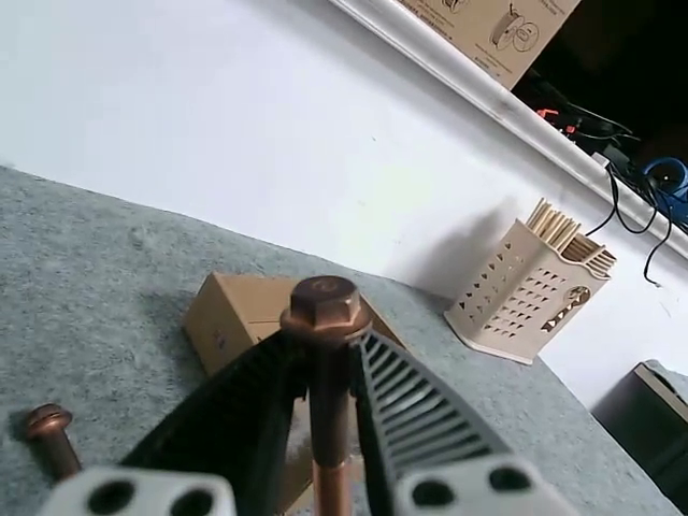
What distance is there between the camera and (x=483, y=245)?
0.737 m

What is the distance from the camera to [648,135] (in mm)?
884

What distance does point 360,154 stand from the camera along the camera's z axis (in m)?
0.568

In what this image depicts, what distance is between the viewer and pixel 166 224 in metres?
0.491

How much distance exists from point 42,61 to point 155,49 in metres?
0.089

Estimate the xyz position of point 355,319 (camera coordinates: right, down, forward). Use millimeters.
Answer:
(3, 15, 115)

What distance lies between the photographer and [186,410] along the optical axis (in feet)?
0.315

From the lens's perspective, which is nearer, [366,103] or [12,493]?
[12,493]

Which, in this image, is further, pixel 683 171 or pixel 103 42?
pixel 683 171

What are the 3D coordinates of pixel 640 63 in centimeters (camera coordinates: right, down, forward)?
(49.8, -32.8, 81.8)

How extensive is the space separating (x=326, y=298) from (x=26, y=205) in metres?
0.384

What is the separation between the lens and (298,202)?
0.574m

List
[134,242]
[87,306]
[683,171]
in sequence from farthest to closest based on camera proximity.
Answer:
1. [683,171]
2. [134,242]
3. [87,306]

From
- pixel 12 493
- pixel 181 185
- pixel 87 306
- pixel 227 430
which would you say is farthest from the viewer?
pixel 181 185

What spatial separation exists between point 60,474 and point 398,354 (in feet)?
0.673

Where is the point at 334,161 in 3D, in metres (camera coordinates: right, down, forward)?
(-0.011, -0.112, 0.561)

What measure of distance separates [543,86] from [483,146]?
141 mm

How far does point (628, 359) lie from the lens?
1045mm

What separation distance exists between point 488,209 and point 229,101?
1.306ft

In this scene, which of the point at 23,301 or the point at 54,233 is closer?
the point at 23,301

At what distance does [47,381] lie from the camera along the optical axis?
0.273 m

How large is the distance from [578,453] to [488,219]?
32.3cm

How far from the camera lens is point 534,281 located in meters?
0.620
